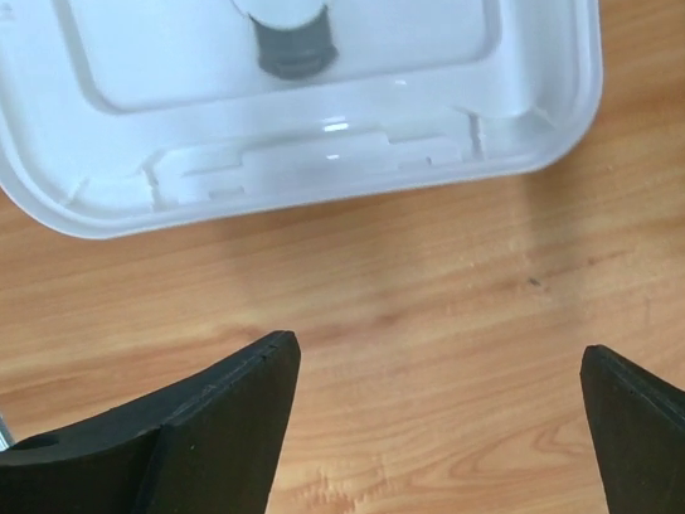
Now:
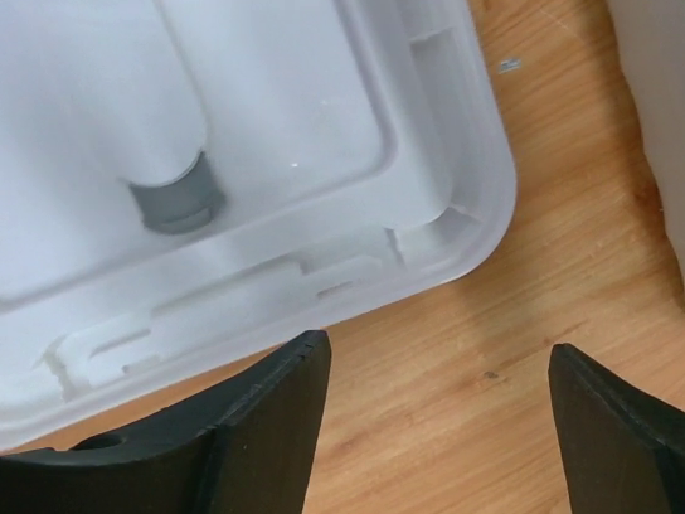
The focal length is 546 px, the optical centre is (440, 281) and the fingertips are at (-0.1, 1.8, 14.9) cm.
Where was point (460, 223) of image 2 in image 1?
[538, 125]
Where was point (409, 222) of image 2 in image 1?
[495, 112]
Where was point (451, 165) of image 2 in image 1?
[543, 69]
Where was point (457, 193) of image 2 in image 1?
[542, 97]
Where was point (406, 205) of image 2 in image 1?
[495, 96]
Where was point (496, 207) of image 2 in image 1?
[574, 118]
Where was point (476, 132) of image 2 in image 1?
[572, 41]
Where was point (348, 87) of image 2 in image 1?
out of view
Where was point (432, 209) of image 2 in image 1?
[518, 105]
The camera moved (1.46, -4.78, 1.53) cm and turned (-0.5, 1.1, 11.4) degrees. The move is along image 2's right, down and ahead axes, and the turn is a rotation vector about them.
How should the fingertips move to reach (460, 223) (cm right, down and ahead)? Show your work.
In image 1: (538, 125)
Lens distortion: small
Corrected for the turn = (538, 125) rotated by (0.5, -1.1, -11.4) degrees = (494, 105)
Disparity in y = 105 - 223 = -118 px
Pixels from centre = 105 - 281 = -176 px
Depth = (focal length × move down - pixels from centre × move ahead) / disparity = (546 × (-4.78) - (-176) × 1.53) / (-118) = (-2609.88 - (-269.28)) / (-118) = -2340.6 / (-118) = 19.8 cm
Right of the camera = (x - centre x) × depth / focal length = (460 - 440) × 19.8 / 546 = 0.7 cm
Down from the camera = (y - centre y) × depth / focal length = (223 - 281) × 19.8 / 546 = -2.1 cm
Offset = (right, down, depth) - fingertips = (0.7, -2.1, 19.8) - (-0.1, 1.8, 14.9) = (0.8, -3.9, 4.9) cm
Is that point where the fingertips would close? no
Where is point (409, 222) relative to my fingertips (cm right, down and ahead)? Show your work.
In image 1: (495, 112)
Lens distortion: small
Corrected for the turn = (495, 112) rotated by (0.5, -1.1, -11.4) degrees = (450, 100)
Disparity in y = 100 - 222 = -122 px
Pixels from centre = 100 - 281 = -181 px
Depth = (focal length × move down - pixels from centre × move ahead) / disparity = (546 × (-4.78) - (-181) × 1.53) / (-122) = (-2609.88 - (-276.93)) / (-122) = -2332.95 / (-122) = 19.1 cm
Right of the camera = (x - centre x) × depth / focal length = (409 - 440) × 19.1 / 546 = -1.1 cm
Down from the camera = (y - centre y) × depth / focal length = (222 - 281) × 19.1 / 546 = -2.1 cm
Offset = (right, down, depth) - fingertips = (-1.1, -2.1, 19.1) - (-0.1, 1.8, 14.9) = (-1.0, -3.9, 4.2) cm
Is that point where the fingertips would close? no
